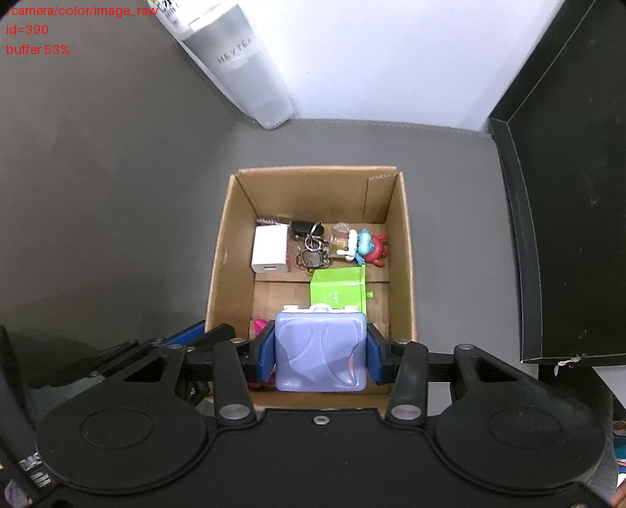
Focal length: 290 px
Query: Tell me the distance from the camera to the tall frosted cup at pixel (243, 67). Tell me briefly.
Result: It's roughly 258 millimeters from the lens.
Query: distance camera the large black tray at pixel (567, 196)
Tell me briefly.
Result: That's 220 millimeters.
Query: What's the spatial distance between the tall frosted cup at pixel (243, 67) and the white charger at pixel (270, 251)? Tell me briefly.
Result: That's roughly 208 millimeters.
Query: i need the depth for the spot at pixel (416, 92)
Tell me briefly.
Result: The camera is 333 millimeters from the spot at pixel (416, 92).
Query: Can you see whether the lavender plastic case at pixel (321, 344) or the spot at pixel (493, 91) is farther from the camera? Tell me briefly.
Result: The farther one is the spot at pixel (493, 91).
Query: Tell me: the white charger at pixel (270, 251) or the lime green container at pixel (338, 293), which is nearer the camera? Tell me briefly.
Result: The nearer one is the lime green container.
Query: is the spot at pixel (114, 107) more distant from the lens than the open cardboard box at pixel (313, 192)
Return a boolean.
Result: False
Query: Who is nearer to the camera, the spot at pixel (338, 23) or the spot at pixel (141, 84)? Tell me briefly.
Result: The nearer one is the spot at pixel (141, 84).
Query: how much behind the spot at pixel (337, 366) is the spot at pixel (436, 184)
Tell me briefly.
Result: Estimated 212 millimeters.
